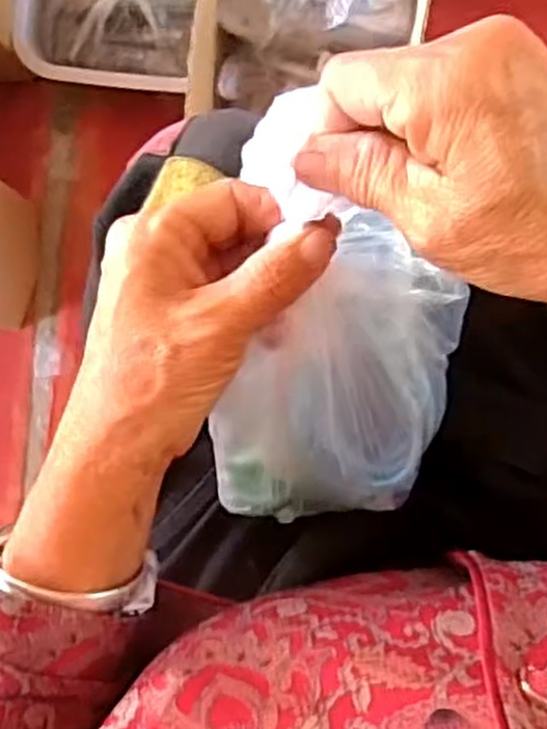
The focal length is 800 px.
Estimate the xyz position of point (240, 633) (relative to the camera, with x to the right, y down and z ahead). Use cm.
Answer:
(-1.1, 8.9, 26.4)

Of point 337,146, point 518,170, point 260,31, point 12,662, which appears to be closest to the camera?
point 518,170

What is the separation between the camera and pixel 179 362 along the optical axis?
0.266 metres

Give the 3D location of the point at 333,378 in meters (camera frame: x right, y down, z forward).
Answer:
(0.022, 0.005, 0.304)

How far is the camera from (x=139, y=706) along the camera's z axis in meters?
0.253

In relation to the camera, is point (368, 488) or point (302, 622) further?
point (368, 488)

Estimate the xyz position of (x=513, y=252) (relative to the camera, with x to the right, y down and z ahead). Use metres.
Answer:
(0.067, -0.032, 0.231)

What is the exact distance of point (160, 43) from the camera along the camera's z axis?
0.742m

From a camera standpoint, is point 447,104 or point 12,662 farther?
point 12,662

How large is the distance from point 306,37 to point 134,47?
0.192m

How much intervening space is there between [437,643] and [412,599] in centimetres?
2.2

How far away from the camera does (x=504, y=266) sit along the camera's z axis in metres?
0.235

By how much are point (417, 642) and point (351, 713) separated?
0.033 m

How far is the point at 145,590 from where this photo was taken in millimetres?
314

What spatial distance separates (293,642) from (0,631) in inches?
4.14

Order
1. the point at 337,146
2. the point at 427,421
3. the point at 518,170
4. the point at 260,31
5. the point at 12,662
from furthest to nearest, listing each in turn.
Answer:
the point at 260,31, the point at 427,421, the point at 12,662, the point at 337,146, the point at 518,170

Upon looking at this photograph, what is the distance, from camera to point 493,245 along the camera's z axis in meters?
0.231

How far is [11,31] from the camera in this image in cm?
76.4

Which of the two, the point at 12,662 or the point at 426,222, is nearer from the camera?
the point at 426,222

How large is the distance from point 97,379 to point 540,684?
0.543 feet

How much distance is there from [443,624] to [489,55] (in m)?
0.169

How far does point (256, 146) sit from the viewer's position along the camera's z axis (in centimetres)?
26.9

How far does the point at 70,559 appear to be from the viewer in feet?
0.922
